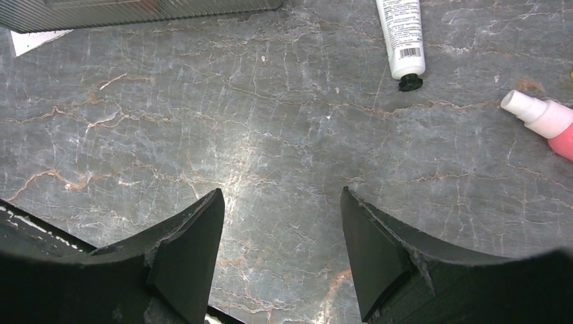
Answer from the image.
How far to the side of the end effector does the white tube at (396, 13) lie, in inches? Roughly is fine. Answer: From here, 4 inches to the right.
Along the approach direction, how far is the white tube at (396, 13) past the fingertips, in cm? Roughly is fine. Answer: About 15 centimeters.
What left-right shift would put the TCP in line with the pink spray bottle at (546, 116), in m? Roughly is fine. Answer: Estimate: 0.18 meters to the right.
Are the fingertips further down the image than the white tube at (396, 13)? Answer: Yes.
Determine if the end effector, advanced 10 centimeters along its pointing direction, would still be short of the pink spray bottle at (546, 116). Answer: No
